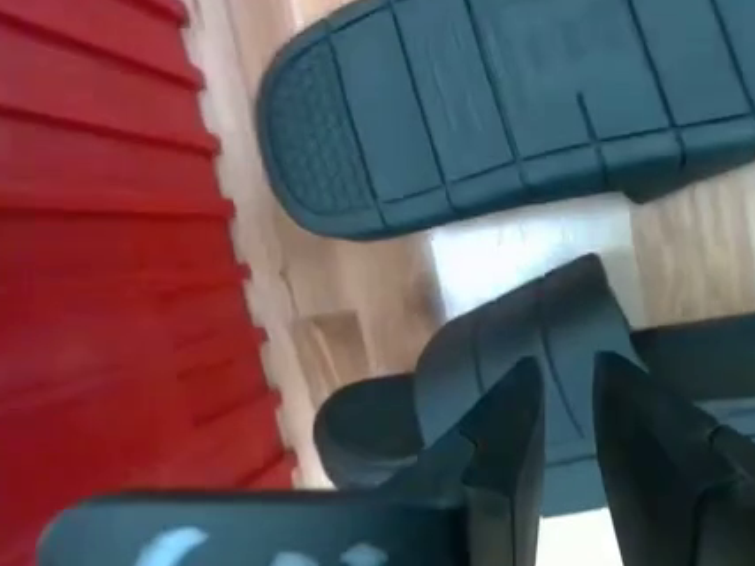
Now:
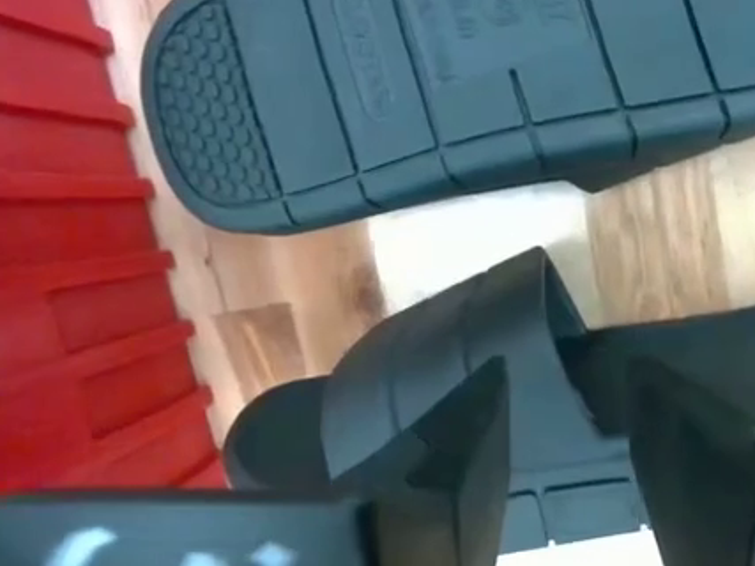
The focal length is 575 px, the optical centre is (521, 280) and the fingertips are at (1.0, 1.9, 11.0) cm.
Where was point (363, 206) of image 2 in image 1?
[448, 212]
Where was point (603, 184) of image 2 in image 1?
[652, 196]
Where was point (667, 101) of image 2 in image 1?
[711, 121]
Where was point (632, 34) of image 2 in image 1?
[680, 64]
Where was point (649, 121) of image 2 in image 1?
[697, 137]
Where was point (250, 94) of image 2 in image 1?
[351, 118]
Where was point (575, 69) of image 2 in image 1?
[633, 94]
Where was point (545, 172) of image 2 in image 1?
[607, 183]
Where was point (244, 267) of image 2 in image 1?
[316, 278]
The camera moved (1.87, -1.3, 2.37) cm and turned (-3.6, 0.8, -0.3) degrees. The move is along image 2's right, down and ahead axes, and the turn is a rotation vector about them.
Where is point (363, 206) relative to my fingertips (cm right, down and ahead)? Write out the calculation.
Same point in image 1: (448, 212)
Lens distortion: small
Corrected for the turn = (448, 212) rotated by (3.6, -0.8, 0.3) degrees = (440, 174)
Disparity in x = 440 - 363 = 77 px
Pixels from centre = 440 - 521 = -81 px
Depth = (focal length * move right - pixels from centre * move ahead) / disparity = (575 * 1.87 - (-81) * 2.37) / 77 = (1075.25 - (-191.97)) / 77 = 1267.22 / 77 = 16.5 cm
Right of the camera = (x - centre x) * depth / focal length = (363 - 521) * 16.5 / 575 = -4.5 cm
Down from the camera = (y - centre y) * depth / focal length = (206 - 280) * 16.5 / 575 = -2.1 cm
From the fingertips = (right, down, depth) - fingertips = (-4.5, -2.1, 16.5) - (1.0, 1.9, 11.0) = (-5.5, -4.0, 5.5) cm
Between the fingers? no
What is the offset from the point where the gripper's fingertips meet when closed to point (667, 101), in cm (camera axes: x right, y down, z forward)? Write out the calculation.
Same point in image 1: (711, 121)
Lens distortion: small
Corrected for the turn = (711, 121) rotated by (3.6, -0.8, 0.3) degrees = (707, 83)
Disparity in x = 707 - 667 = 40 px
Pixels from centre = 707 - 521 = 186 px
Depth = (focal length * move right - pixels from centre * move ahead) / disparity = (575 * 1.87 - 186 * 2.37) / 40 = (1075.25 - 440.82) / 40 = 634.43 / 40 = 15.9 cm
Right of the camera = (x - centre x) * depth / focal length = (667 - 521) * 15.9 / 575 = 4.0 cm
Down from the camera = (y - centre y) * depth / focal length = (101 - 280) * 15.9 / 575 = -4.9 cm
From the fingertips = (right, down, depth) - fingertips = (4.0, -4.9, 15.9) - (1.0, 1.9, 11.0) = (3.0, -6.8, 4.9) cm
Between the fingers? no
